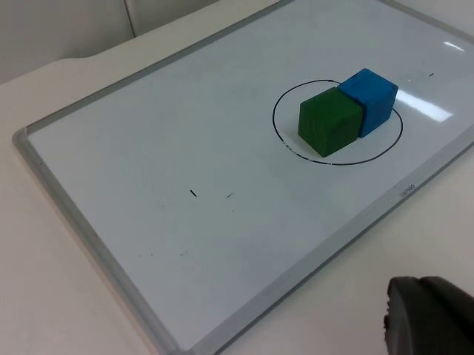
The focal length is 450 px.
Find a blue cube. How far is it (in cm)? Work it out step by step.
Location: (366, 88)
Edge pixels: (354, 75), (385, 121)
Apparent span = √((385 - 354)² + (121 - 75)²) = 55 px
Physical span ≈ 6.6 cm
Distance = focal length · physical span / apparent span = 450 · 6.6 / 55 = 54.0 cm
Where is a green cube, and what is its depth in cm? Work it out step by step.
Location: (331, 116)
Edge pixels: (300, 136), (361, 106)
Apparent span = √((361 - 300)² + (136 - 106)²) = 68 px
Physical span ≈ 7.7 cm
Distance = focal length · physical span / apparent span = 450 · 7.7 / 68 = 51.0 cm
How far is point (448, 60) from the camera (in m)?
0.629
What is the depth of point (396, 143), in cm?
53.2
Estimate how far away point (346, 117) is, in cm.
49.4
